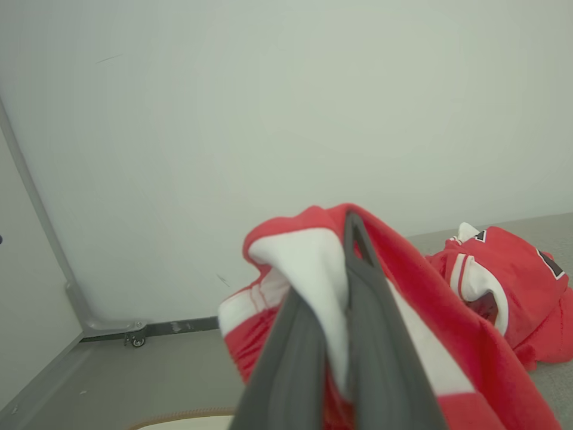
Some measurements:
49 centimetres — is the spot at pixel (391, 176) closer than that to the camera? (Y/N) N
Please report the distance between the lens and the spot at pixel (31, 20). Answer in cm. Roughly is fine. Write numbers in words. Eighty-five centimetres
Which is closer to the camera if you compare the spot at pixel (191, 70) and the spot at pixel (92, 172)? The spot at pixel (191, 70)
Okay, the spot at pixel (314, 269) versus the spot at pixel (44, 258): which one's closer to the camera? The spot at pixel (314, 269)
So how far away from us is the spot at pixel (154, 235) in this picture in cm? Roughly is fine. Write numbers in words. One hundred centimetres
Distance, the spot at pixel (191, 70) to the spot at pixel (314, 269) in cm? Roughly is fine. Write numbers in words. Eighty-eight centimetres
I'm wondering how far the spot at pixel (44, 258) is from the spot at pixel (92, 172). Answer in cm. Roughly is fine. Write numbers in words. Thirty-two centimetres
